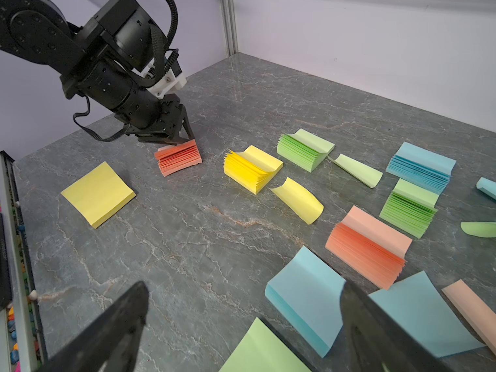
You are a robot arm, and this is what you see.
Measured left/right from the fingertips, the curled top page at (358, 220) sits 16.1 cm to the right.
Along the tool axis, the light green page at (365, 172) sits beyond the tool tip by 26.4 cm.
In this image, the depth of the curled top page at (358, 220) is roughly 30.6 cm.
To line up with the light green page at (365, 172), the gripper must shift right.
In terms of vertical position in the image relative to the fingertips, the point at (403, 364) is further down.
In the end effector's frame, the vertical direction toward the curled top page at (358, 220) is down.
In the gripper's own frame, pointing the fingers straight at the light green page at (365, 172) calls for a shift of 20.2 cm to the right and 7.8 cm down.
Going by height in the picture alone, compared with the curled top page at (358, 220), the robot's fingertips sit lower.
